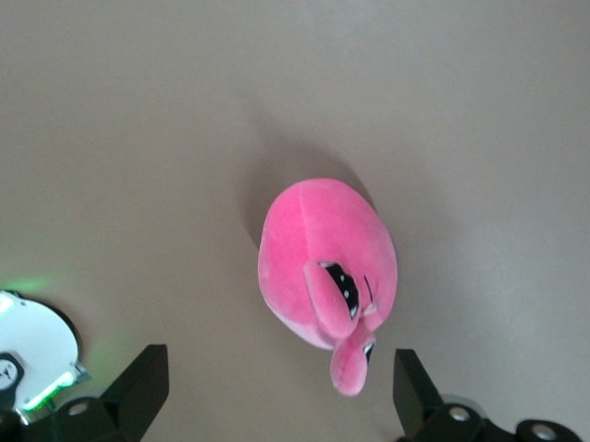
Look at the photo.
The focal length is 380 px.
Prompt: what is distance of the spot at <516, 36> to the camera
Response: About 37.0 centimeters

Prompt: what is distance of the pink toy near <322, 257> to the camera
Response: About 33.6 centimeters

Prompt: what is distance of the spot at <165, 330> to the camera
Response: About 58.2 centimeters

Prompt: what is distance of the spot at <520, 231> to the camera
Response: About 43.3 centimeters

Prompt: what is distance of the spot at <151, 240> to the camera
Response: About 53.1 centimeters

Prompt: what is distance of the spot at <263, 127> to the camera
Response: About 44.9 centimeters

